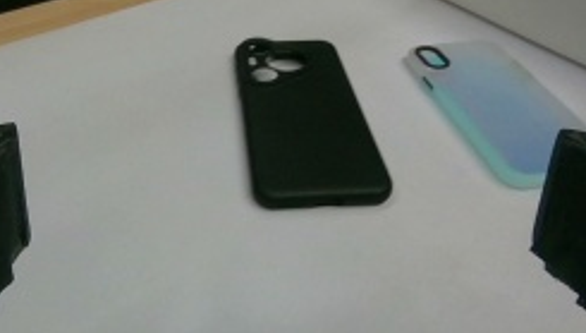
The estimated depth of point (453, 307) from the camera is 25 cm.
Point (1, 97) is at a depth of 33 cm.
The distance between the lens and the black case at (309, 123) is 32 cm.
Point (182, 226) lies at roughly 27 cm from the camera.
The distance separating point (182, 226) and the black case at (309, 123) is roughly 10 cm.
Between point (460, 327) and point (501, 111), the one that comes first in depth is point (460, 327).
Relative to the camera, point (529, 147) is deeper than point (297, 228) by 6 cm.
